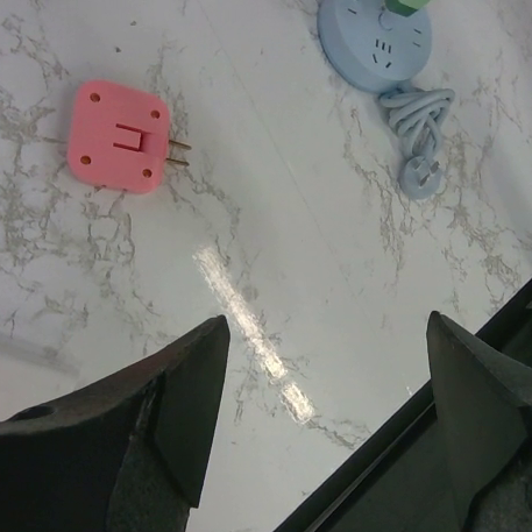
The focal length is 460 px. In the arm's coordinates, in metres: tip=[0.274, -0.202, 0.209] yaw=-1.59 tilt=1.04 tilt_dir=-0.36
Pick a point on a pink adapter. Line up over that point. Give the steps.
Pink adapter: at (119, 137)
Spot straight below the gripper: (193, 313)
Offset right in the image ≈ -0.053 m
Offset up in the image ≈ 0.112 m
Image right, in the arm's axes = (cos(yaw), sin(yaw)) = (cos(-1.59), sin(-1.59)) = (-0.019, -1.000)
Image up, in the arm's axes = (-sin(yaw), cos(yaw)) = (1.000, -0.019)
Move = offset right × image right + offset up × image up = -0.053 × (-0.019, -1.000) + 0.112 × (1.000, -0.019) = (0.113, 0.051) m
Goal = tip + move = (0.274, -0.202) + (0.113, 0.051) = (0.387, -0.151) m
Length of the move = √(0.113² + 0.051²) = 0.124 m
Already lined up (within 0.02 m)? 0.124 ≥ 0.02, so no
